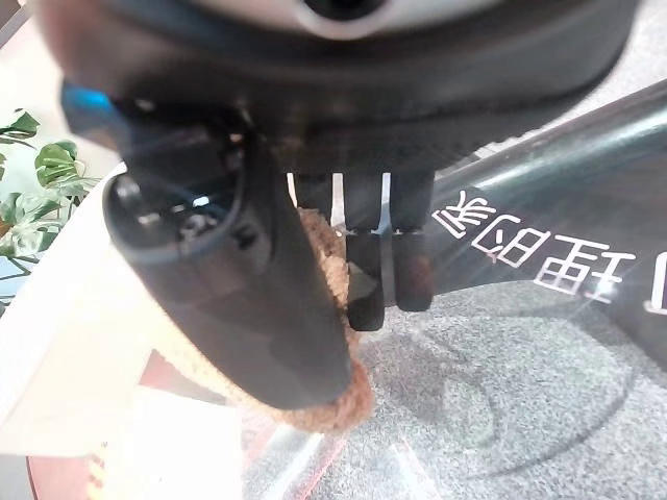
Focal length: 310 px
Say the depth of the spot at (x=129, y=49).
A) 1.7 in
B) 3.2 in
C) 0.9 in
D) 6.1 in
A) 1.7 in
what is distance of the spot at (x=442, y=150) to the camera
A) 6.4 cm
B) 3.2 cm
A) 6.4 cm
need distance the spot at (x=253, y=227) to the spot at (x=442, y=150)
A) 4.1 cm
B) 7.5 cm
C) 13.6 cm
A) 4.1 cm
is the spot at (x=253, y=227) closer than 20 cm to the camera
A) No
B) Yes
B) Yes
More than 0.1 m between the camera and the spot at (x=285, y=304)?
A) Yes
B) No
B) No
